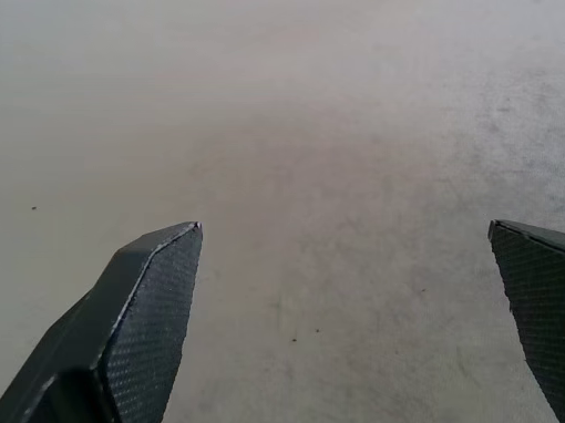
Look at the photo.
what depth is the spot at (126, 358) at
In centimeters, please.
6.6
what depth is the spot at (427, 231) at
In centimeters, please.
18.4
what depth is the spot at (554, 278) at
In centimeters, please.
7.7
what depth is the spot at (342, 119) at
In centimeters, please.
24.5
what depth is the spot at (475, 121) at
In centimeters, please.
24.1
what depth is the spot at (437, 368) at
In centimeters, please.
14.2
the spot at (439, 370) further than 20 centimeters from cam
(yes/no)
No.
